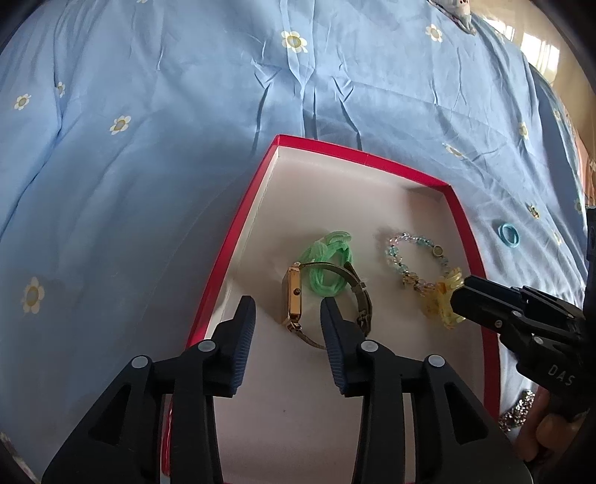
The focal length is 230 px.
In this photo, does the spot at pixel (314, 438) lie less than 0.2 metres from the point the shot was taken from?
yes
The spot at pixel (360, 56) is how far from the camera (m)?
approximately 0.285 metres
Which of the spot at pixel (463, 290) and the spot at pixel (323, 220) is at the greater distance from the camera?
the spot at pixel (323, 220)
